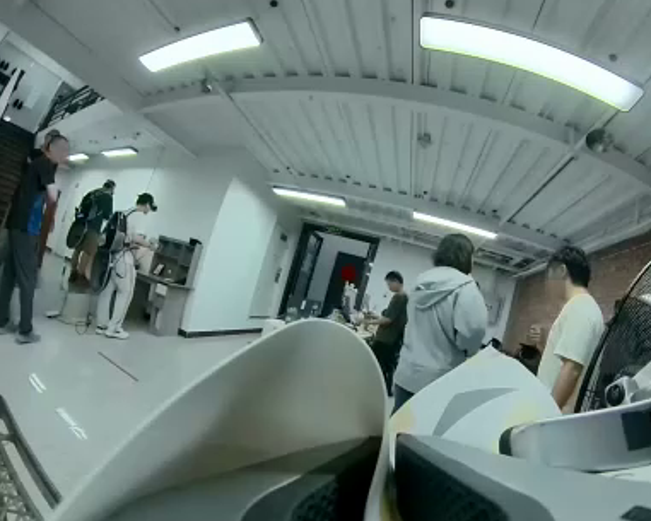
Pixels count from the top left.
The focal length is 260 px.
Depth reading at the spot at 583,156?
a. 1.4 m b. 0.7 m c. 0.4 m
a

which is nearer, the spot at 207,275 or the spot at 585,219
a. the spot at 207,275 b. the spot at 585,219
b

I need to know: is the spot at 361,106 over 5 m from the camera?
a. No b. Yes
a

Of the spot at 521,168 and the spot at 180,327, which is a longer way from the camera?
a. the spot at 521,168 b. the spot at 180,327
b

What distance separates the spot at 431,120 from the camera?
a. 4.1 m b. 2.2 m
b

Can you measure the spot at 431,120 to the spot at 585,219?
a. 2.3 m b. 3.9 m c. 6.4 m d. 10.7 m
a

